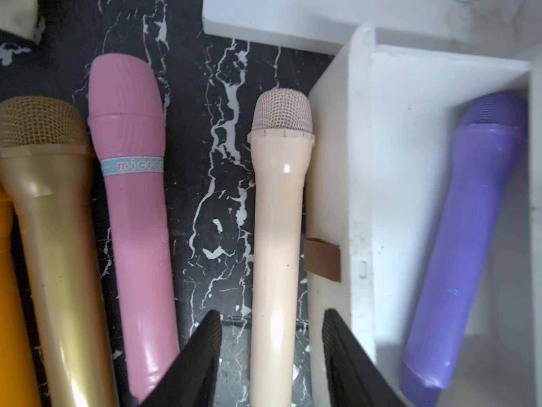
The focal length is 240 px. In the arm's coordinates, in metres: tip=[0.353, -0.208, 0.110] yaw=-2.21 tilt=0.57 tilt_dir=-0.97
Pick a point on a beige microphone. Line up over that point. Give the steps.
Beige microphone: pixel (282, 139)
Spot straight below the gripper: (251, 268)
Gap right in the picture ≈ 0.017 m
Gap up in the picture ≈ 0.084 m
Picture right, in the arm's axes = (cos(yaw), sin(yaw)) = (cos(-2.21), sin(-2.21)) = (-0.597, -0.803)
Picture up, in the arm's axes = (-sin(yaw), cos(yaw)) = (0.803, -0.597)
Move = gap right × picture right + gap up × picture up = 0.017 × (-0.597, -0.803) + 0.084 × (0.803, -0.597) = (0.057, -0.064) m
Goal = tip + move = (0.353, -0.208) + (0.057, -0.064) = (0.410, -0.272) m
Length of the move = √(0.057² + (-0.064)²) = 0.086 m
Already lined up (within 0.02 m)? 0.086 ≥ 0.02, so no
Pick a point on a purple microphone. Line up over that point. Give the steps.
Purple microphone: pixel (491, 137)
Spot straight below the gripper: (251, 268)
Gap right in the picture ≈ 0.175 m
Gap up in the picture ≈ 0.089 m
Picture right, in the arm's axes = (cos(yaw), sin(yaw)) = (cos(-2.21), sin(-2.21)) = (-0.597, -0.803)
Picture up, in the arm's axes = (-sin(yaw), cos(yaw)) = (0.803, -0.597)
Move = gap right × picture right + gap up × picture up = 0.175 × (-0.597, -0.803) + 0.089 × (0.803, -0.597) = (-0.033, -0.194) m
Goal = tip + move = (0.353, -0.208) + (-0.033, -0.194) = (0.320, -0.402) m
Length of the move = √((-0.033)² + (-0.194)²) = 0.197 m
Already lined up (within 0.02 m)? 0.197 ≥ 0.02, so no
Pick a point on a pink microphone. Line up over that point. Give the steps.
Pink microphone: pixel (126, 113)
Spot straight below the gripper: (251, 268)
Gap right in the picture ≈ -0.079 m
Gap up in the picture ≈ 0.096 m
Picture right, in the arm's axes = (cos(yaw), sin(yaw)) = (cos(-2.21), sin(-2.21)) = (-0.597, -0.803)
Picture up, in the arm's axes = (-sin(yaw), cos(yaw)) = (0.803, -0.597)
Move = gap right × picture right + gap up × picture up = -0.079 × (-0.597, -0.803) + 0.096 × (0.803, -0.597) = (0.124, 0.006) m
Goal = tip + move = (0.353, -0.208) + (0.124, 0.006) = (0.477, -0.202) m
Length of the move = √(0.124² + 0.006²) = 0.124 m
Already lined up (within 0.02 m)? 0.124 ≥ 0.02, so no
